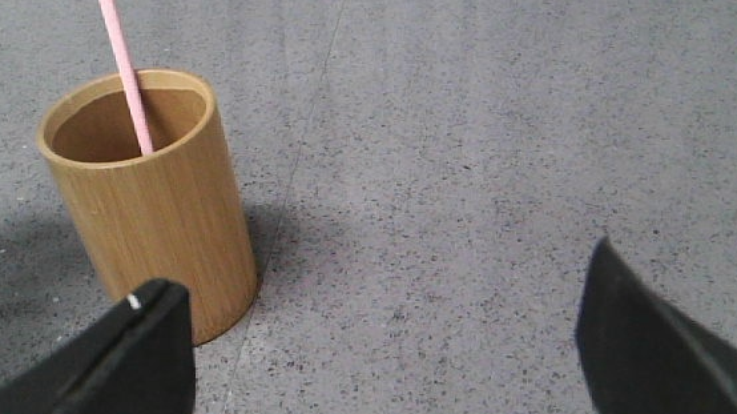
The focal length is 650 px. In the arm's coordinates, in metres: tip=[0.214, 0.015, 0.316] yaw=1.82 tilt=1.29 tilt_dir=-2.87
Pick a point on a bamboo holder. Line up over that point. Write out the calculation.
Bamboo holder: pixel (152, 204)
Spot straight below the gripper: below the image
Error right in the image ≈ -0.111 m
Error up in the image ≈ 0.147 m
Image right, in the arm's axes = (cos(yaw), sin(yaw)) = (cos(1.82), sin(1.82)) = (-0.247, 0.969)
Image up, in the arm's axes = (-sin(yaw), cos(yaw)) = (-0.969, -0.247)
Move = error right * image right + error up * image up = -0.111 * (-0.247, 0.969) + 0.147 * (-0.969, -0.247) = (-0.115, -0.144) m
Goal = tip + move = (0.214, 0.015) + (-0.115, -0.144) = (0.099, -0.129) m
Length of the move = sqrt((-0.115)^2 + (-0.144)^2) = 0.184 m
Already lined up (within 0.02 m)? 0.184 >= 0.02, so no
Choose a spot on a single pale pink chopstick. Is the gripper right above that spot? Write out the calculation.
Single pale pink chopstick: pixel (115, 25)
Spot straight below the gripper: below the image
Error right in the image ≈ -0.133 m
Error up in the image ≈ 0.221 m
Image right, in the arm's axes = (cos(yaw), sin(yaw)) = (cos(1.82), sin(1.82)) = (-0.247, 0.969)
Image up, in the arm's axes = (-sin(yaw), cos(yaw)) = (-0.969, -0.247)
Move = error right * image right + error up * image up = -0.133 * (-0.247, 0.969) + 0.221 * (-0.969, -0.247) = (-0.181, -0.183) m
Goal = tip + move = (0.214, 0.015) + (-0.181, -0.183) = (0.033, -0.168) m
Length of the move = sqrt((-0.181)^2 + (-0.183)^2) = 0.257 m
Lined up (within 0.02 m)? 0.257 >= 0.02, so no
